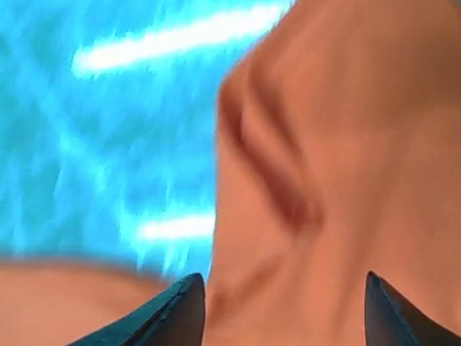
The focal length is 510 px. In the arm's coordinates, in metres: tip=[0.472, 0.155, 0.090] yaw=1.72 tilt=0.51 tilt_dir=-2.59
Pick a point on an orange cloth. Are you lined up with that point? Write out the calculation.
Orange cloth: pixel (368, 157)
Spot straight below the gripper: (326, 201)
Offset right in the image ≈ 0.016 m
Offset up in the image ≈ 0.021 m
Image right, in the arm's axes = (cos(yaw), sin(yaw)) = (cos(1.72), sin(1.72)) = (-0.149, 0.989)
Image up, in the arm's axes = (-sin(yaw), cos(yaw)) = (-0.989, -0.149)
Move = offset right · image right + offset up · image up = 0.016 · (-0.149, 0.989) + 0.021 · (-0.989, -0.149) = (-0.023, 0.013) m
New position = tip + move = (0.472, 0.155) + (-0.023, 0.013) = (0.449, 0.168) m
Distance to move = √((-0.023)² + 0.013²) = 0.026 m
Lined up (within 0.02 m)? 0.026 ≥ 0.02, so no
